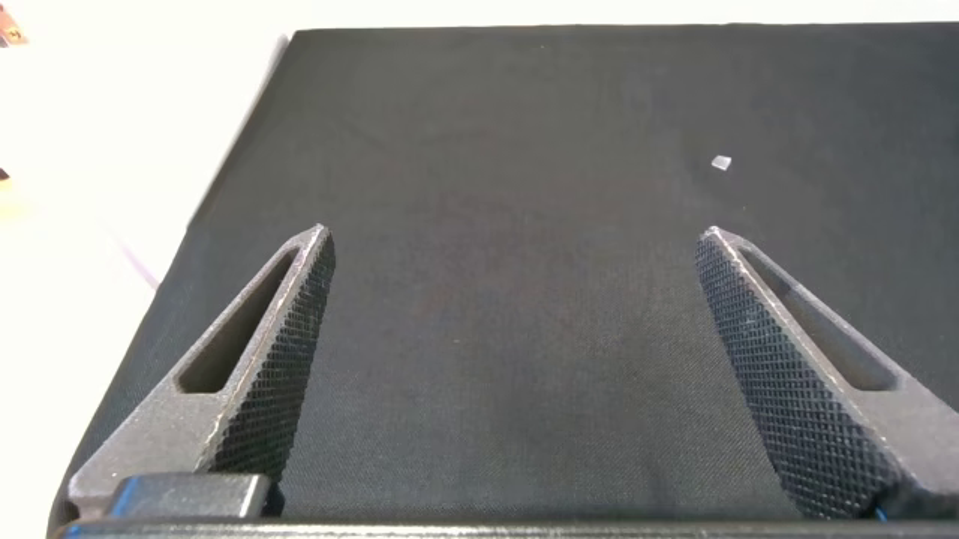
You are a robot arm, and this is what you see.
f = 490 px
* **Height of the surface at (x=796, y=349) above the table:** 0.22 meters
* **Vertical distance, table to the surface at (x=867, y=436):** 0.22 meters
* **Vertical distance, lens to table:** 0.29 meters
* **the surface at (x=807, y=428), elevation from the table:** 0.21 meters
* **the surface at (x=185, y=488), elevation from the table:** 0.23 meters
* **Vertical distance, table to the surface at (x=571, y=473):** 0.00 meters
